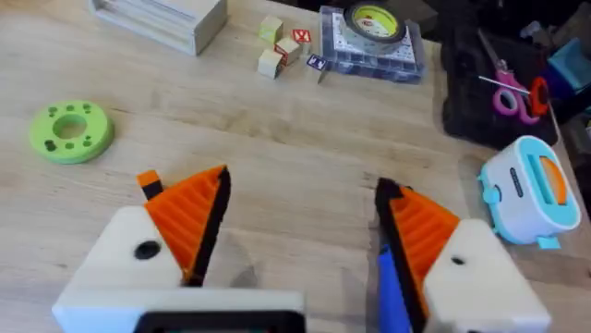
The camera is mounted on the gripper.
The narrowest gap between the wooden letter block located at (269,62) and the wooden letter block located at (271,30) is 5.1 centimetres.
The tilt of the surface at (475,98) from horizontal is 9 degrees.
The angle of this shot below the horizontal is 60 degrees.
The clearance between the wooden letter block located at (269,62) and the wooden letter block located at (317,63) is 4.2 centimetres.
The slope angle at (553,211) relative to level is 1 degree.
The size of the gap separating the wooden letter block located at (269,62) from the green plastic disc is 22.7 centimetres.
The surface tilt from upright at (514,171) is 4 degrees.
